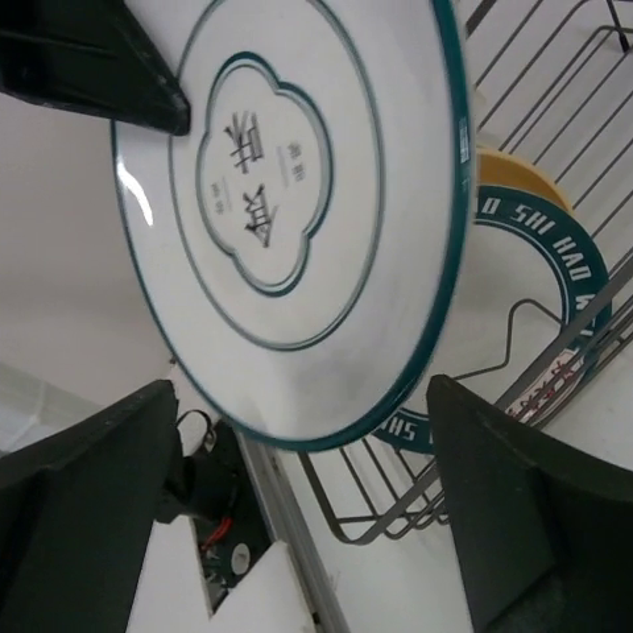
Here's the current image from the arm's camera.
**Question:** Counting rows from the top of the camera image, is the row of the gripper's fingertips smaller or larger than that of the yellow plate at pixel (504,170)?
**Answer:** larger

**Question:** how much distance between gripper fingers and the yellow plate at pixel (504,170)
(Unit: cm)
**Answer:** 20.0 centimeters

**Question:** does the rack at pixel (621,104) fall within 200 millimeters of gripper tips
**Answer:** no

